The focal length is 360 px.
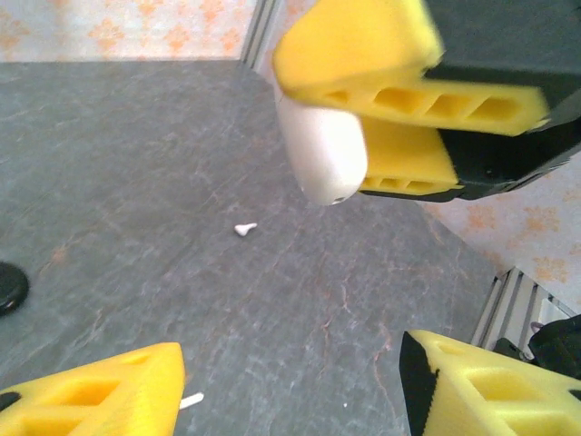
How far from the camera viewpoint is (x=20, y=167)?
1.264 feet

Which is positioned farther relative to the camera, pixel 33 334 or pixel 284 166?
pixel 284 166

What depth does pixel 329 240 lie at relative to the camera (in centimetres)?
50.3

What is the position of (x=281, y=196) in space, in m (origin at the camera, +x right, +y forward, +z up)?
(-0.006, 0.531, 0.033)

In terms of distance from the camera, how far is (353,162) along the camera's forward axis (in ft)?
0.310

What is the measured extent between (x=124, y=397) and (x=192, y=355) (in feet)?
0.905

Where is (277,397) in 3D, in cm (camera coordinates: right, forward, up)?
(-0.8, 32.2, -16.2)

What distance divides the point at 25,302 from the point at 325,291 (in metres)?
0.300

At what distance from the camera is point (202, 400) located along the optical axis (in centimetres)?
29.6

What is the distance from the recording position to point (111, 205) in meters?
0.398

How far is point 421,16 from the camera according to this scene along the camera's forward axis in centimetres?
7.6

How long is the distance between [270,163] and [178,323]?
0.320 meters

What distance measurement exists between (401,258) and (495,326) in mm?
163

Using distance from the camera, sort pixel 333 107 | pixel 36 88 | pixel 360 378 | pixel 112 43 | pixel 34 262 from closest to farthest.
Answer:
pixel 333 107 < pixel 34 262 < pixel 360 378 < pixel 36 88 < pixel 112 43

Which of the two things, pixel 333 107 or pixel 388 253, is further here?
pixel 388 253

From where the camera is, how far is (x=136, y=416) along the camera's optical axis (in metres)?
0.065

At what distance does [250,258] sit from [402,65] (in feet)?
1.192

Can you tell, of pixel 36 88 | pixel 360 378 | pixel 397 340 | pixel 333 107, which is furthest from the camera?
pixel 36 88

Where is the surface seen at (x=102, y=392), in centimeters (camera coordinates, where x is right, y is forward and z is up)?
(-3.6, 6.9, -3.4)

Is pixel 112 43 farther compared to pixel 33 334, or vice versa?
pixel 112 43

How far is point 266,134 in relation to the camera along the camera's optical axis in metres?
0.641

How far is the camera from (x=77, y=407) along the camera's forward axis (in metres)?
0.060
